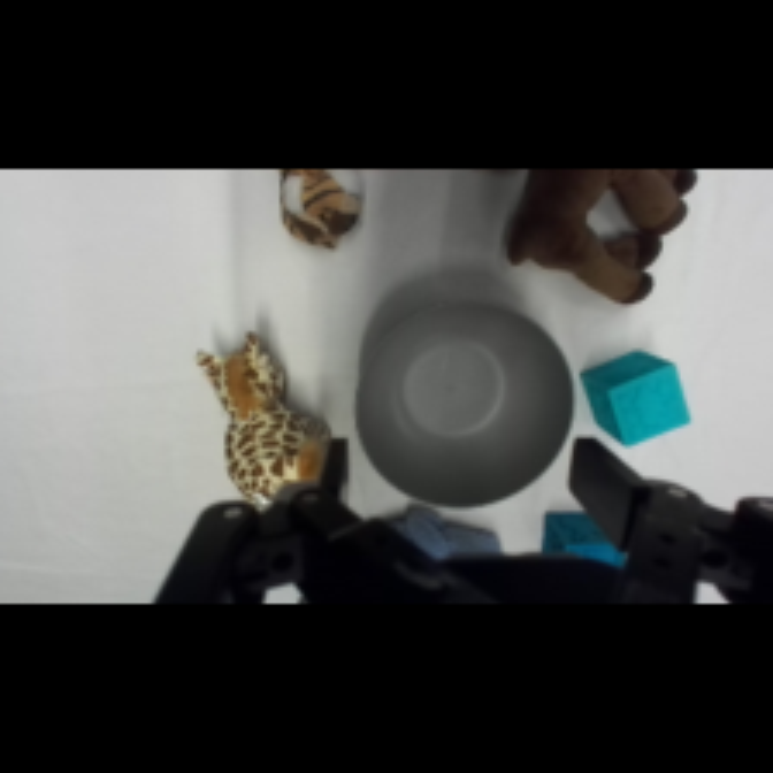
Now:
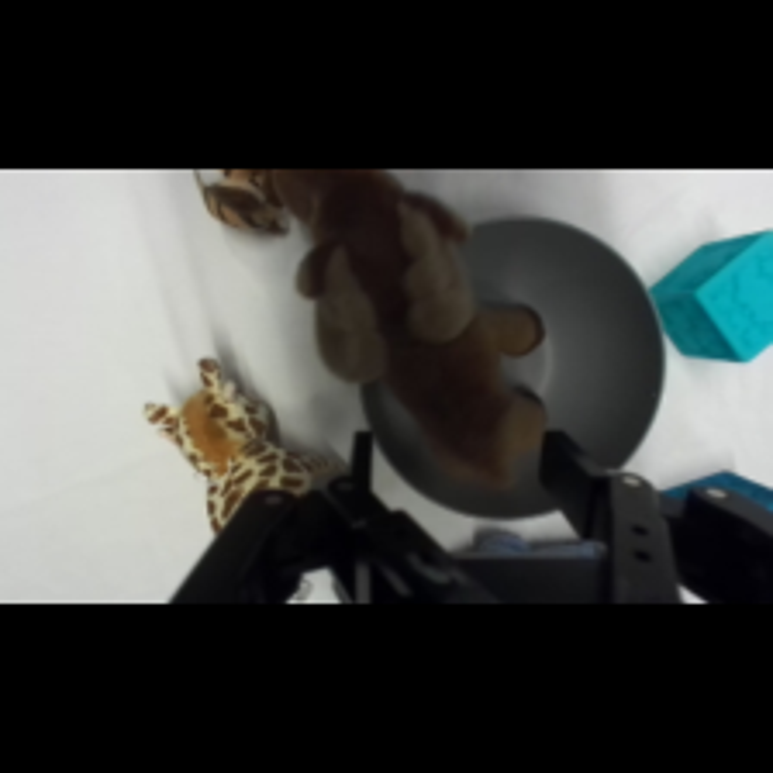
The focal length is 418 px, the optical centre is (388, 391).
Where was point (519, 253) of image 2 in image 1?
[498, 324]
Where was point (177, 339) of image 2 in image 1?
[230, 303]
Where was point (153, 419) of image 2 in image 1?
[201, 363]
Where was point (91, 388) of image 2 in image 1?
[154, 319]
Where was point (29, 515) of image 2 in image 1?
[82, 399]
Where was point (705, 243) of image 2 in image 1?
[638, 350]
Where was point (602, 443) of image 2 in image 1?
[513, 471]
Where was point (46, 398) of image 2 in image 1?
[117, 317]
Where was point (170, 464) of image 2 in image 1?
[203, 394]
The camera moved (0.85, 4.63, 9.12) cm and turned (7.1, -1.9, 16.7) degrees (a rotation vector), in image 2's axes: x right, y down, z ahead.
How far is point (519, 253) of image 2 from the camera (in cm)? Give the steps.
Same point in image 1: (498, 324)
Lens distortion: small
Without the rotation = (498, 324) rotated by (-7.1, 1.9, -16.7) degrees = (494, 345)
Shift in y = 345 - 253 = 92 px
Pixels from centre = 345 - 391 = -46 px
Depth = (focal length * move down - pixels from centre * move ahead) / shift = (418 * 4.63 - (-46) * 9.12) / 92 = (1935.34 - (-419.52)) / 92 = 2354.86 / 92 = 25.6 cm
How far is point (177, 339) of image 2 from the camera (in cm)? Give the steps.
Same point in image 1: (230, 303)
Lens distortion: small
Without the rotation = (230, 303) rotated by (-7.1, 1.9, -16.7) degrees = (236, 402)
Shift in y = 402 - 339 = 63 px
Pixels from centre = 402 - 391 = 11 px
Depth = (focal length * move down - pixels from centre * move ahead) / shift = (418 * 4.63 - 11 * 9.12) / 63 = (1935.34 - 100.32) / 63 = 1835.02 / 63 = 29.1 cm
